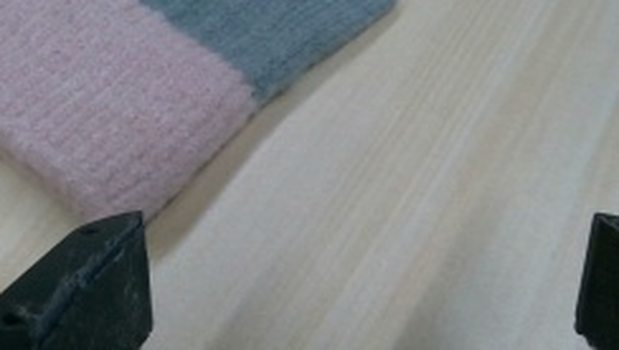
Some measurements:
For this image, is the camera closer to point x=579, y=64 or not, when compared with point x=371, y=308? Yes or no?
No.
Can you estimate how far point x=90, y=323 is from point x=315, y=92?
Approximately 104mm.
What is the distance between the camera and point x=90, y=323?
Approximately 72mm.
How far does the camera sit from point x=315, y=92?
Approximately 162mm.
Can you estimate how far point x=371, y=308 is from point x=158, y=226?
Approximately 56mm.
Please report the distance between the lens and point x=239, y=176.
Approximately 146mm.
